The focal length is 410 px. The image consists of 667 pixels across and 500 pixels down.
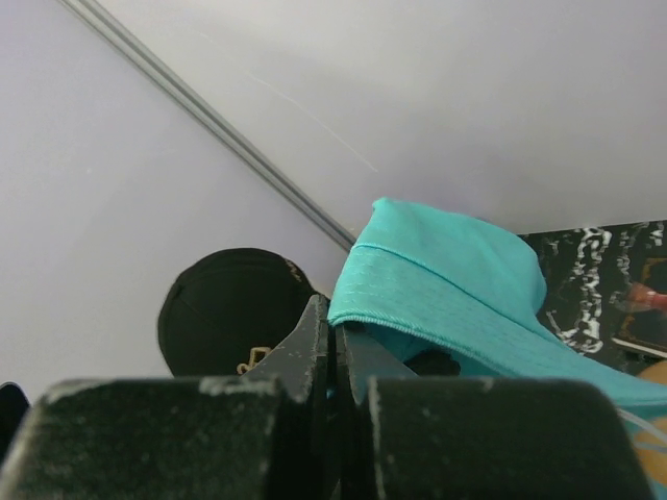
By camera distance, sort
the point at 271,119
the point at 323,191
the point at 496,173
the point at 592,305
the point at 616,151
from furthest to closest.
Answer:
the point at 323,191 → the point at 271,119 → the point at 496,173 → the point at 592,305 → the point at 616,151

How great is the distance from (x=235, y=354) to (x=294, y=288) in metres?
0.09

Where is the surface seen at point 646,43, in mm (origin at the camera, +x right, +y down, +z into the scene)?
(308, -210, 402)

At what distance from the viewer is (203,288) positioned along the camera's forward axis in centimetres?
38.6

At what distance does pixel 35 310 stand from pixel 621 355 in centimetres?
82.6

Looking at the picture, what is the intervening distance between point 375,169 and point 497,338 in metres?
0.63

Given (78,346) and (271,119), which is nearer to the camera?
(78,346)

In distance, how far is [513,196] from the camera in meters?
0.66

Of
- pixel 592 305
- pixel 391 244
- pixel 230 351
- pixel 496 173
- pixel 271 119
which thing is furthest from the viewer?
pixel 271 119

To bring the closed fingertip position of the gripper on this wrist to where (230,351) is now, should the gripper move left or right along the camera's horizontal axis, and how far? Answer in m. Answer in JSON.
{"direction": "left", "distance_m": 0.094}

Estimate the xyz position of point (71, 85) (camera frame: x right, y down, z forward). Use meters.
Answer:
(-0.431, -0.273, 0.653)

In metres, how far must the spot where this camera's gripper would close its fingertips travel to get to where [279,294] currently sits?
0.26

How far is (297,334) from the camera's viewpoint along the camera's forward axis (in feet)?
0.35

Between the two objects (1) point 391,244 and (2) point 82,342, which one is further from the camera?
(2) point 82,342

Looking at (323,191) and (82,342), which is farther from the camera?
(323,191)

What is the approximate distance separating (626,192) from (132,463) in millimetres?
689

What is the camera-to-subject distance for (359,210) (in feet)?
2.90

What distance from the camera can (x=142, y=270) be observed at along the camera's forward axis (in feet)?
2.31

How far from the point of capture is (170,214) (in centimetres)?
74.0

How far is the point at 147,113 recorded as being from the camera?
72.4 centimetres

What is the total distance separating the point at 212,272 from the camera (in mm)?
401

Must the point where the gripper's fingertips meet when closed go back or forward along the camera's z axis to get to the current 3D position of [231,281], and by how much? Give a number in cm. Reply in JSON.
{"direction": "forward", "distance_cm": 24.4}

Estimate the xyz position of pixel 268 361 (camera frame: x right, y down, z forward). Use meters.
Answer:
(-0.015, 0.023, 0.089)

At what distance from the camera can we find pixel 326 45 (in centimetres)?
55.1

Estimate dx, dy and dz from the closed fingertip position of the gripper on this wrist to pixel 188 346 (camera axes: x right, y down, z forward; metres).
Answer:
(-0.135, 0.064, 0.222)

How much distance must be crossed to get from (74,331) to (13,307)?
0.09m
